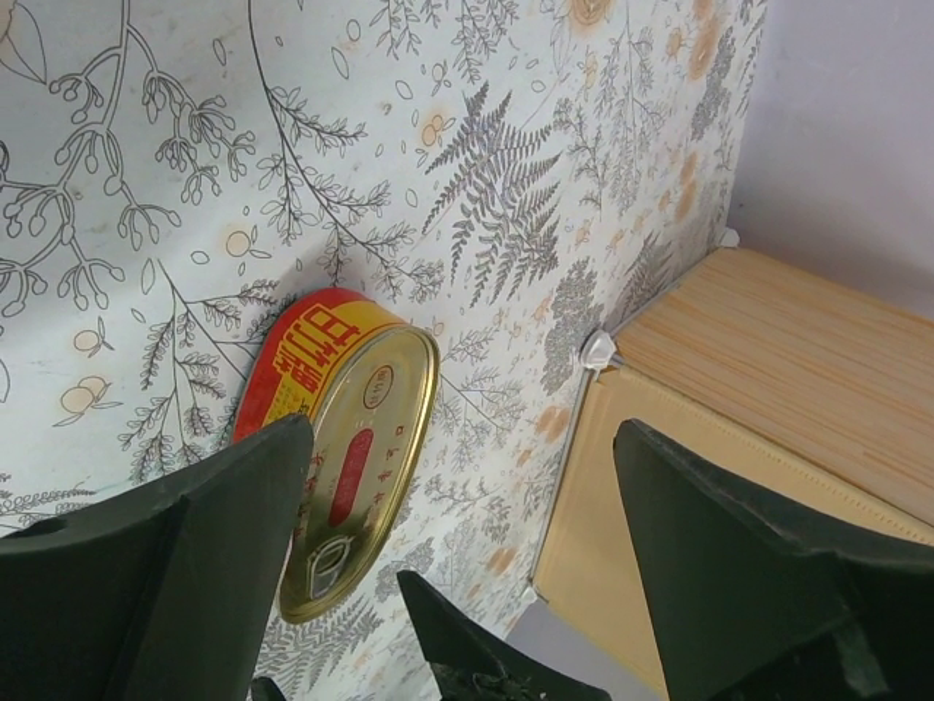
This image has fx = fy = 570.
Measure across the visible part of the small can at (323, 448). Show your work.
Physical span ≈ 12.1 cm
Edges: (280, 585), (370, 301)
Span in the image = √((370 − 280)² + (585 − 301)²) = 298 px
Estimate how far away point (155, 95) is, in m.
0.15
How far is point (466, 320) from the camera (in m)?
0.33
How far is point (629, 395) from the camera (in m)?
0.49
